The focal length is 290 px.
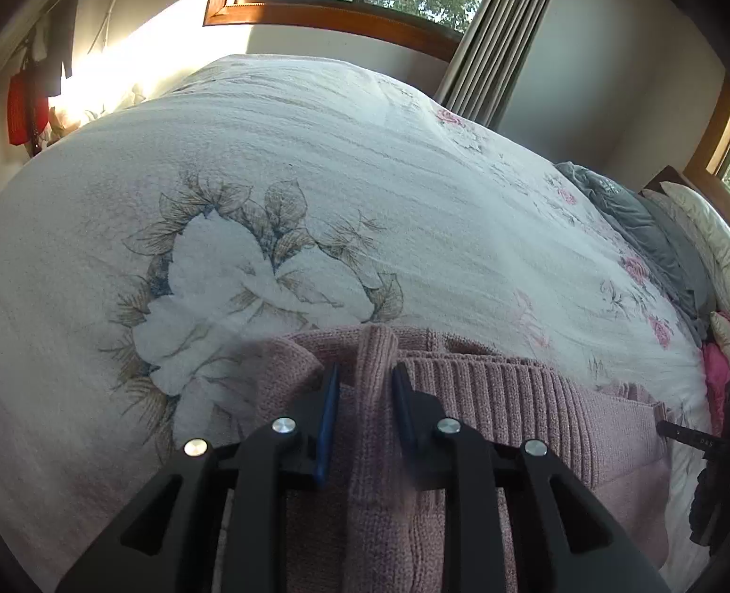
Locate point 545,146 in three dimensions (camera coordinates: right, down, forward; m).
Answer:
(1.076, -0.902, 1.303)

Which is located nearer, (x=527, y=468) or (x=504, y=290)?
(x=527, y=468)

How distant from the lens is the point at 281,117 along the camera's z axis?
0.28 meters

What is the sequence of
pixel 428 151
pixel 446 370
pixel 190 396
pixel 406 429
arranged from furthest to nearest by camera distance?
pixel 428 151 > pixel 446 370 > pixel 190 396 > pixel 406 429

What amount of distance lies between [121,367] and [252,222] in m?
0.11

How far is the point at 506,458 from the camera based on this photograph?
0.214ft

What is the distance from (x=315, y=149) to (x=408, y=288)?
0.17 meters

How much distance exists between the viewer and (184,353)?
0.11m

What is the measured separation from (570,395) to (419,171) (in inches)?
10.62

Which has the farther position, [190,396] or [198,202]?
[198,202]

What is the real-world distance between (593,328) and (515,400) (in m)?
0.26

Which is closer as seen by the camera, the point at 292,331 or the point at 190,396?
the point at 190,396

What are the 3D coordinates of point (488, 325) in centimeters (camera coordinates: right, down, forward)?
(8.7, 2.0, 19.0)

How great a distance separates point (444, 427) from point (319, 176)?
0.681ft

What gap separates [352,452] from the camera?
0.10 meters

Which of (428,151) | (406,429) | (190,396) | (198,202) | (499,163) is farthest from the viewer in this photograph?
(499,163)

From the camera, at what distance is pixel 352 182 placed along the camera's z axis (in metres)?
0.23

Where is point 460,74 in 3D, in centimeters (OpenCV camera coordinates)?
(46.4, -108.2, 104.2)

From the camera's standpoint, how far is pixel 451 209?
26.6cm

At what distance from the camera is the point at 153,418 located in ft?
0.30

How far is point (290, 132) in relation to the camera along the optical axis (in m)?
0.26

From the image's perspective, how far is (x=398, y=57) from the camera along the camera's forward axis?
3.644ft

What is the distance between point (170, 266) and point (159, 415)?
78 mm
